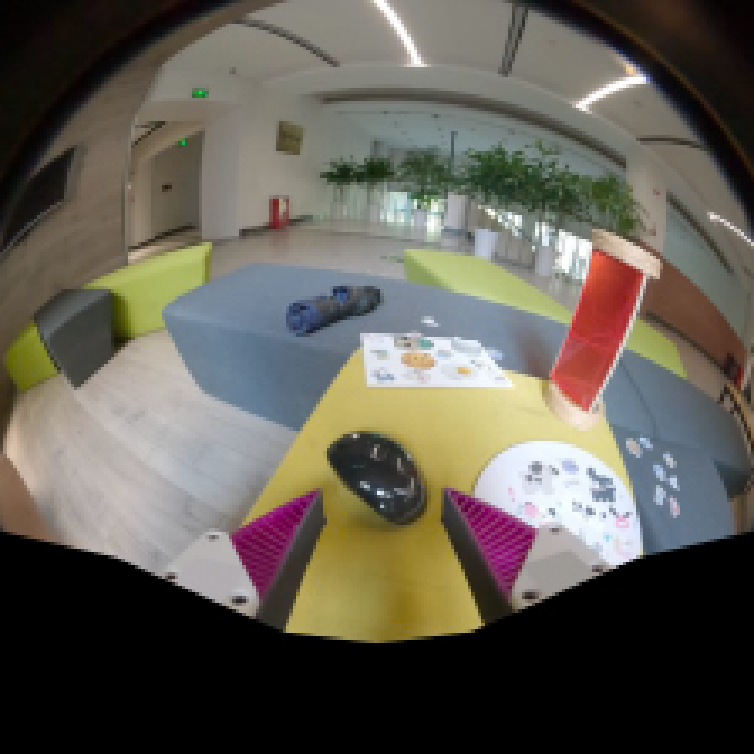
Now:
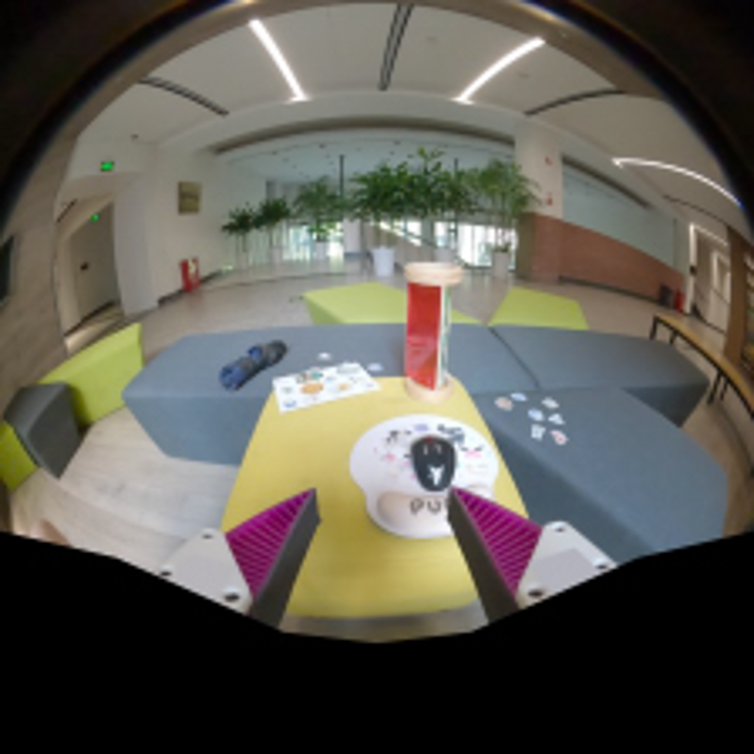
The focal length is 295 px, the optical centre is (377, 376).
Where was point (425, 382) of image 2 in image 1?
[577, 396]
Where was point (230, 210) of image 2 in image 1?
[332, 159]
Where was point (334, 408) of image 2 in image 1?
[451, 402]
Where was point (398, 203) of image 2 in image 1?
[510, 189]
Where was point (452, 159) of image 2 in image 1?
[565, 163]
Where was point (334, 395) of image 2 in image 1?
[450, 380]
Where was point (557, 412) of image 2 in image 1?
[674, 473]
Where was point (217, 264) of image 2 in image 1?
[309, 208]
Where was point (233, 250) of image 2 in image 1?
[329, 199]
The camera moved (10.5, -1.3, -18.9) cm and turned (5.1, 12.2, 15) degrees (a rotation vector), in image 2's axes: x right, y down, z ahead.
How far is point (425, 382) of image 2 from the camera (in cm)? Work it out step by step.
Same point in image 1: (577, 396)
Lens distortion: too large to triangulate
Estimated depth ≈ 56.6 cm
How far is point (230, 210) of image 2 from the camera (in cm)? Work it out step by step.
Same point in image 1: (332, 159)
Lens distortion: too large to triangulate
Estimated depth ≈ 538.2 cm
